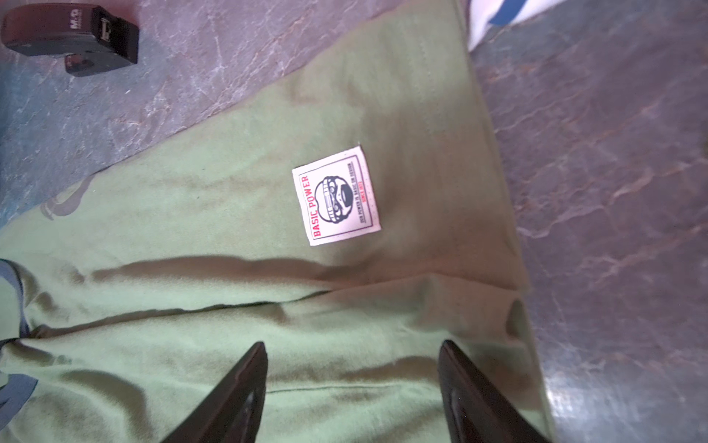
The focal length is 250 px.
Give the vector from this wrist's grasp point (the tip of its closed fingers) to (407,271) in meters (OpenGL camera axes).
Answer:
(0.029, 0.025, -0.028)

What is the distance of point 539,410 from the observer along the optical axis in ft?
0.333

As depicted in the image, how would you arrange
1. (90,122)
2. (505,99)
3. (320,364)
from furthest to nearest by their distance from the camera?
(90,122) > (320,364) > (505,99)

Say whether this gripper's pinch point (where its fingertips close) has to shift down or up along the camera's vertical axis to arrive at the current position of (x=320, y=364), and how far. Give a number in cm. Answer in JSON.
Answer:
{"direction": "down", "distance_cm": 2.7}

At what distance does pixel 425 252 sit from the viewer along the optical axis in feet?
0.393

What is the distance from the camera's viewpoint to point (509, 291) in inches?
4.14

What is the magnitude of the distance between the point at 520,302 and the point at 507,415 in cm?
5.5

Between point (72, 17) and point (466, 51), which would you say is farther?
point (72, 17)

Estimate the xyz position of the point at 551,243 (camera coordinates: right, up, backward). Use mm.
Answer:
(83, -11, -102)

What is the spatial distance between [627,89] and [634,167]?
0.028 m

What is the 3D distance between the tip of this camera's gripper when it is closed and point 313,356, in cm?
5.4

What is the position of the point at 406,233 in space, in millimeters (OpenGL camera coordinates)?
(28, -8, -122)

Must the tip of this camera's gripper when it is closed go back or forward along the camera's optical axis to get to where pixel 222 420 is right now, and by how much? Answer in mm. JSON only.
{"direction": "back", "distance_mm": 31}

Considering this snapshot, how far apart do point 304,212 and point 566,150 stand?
12.2 cm

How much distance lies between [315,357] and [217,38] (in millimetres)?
207

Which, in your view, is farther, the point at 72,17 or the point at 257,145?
the point at 72,17

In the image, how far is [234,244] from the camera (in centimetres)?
15.3

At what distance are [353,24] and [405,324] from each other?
0.487 feet

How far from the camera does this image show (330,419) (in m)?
0.135

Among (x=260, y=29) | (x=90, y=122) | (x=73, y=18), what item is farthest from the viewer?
(x=90, y=122)

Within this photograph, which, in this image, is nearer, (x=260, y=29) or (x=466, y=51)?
(x=466, y=51)

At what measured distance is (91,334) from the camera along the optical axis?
20.3cm

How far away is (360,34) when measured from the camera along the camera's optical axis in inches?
4.92

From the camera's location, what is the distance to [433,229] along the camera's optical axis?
0.118m

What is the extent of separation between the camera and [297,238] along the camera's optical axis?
0.140m

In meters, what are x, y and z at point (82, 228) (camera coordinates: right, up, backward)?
(-0.243, -0.011, -0.225)

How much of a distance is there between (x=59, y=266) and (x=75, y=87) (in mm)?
165
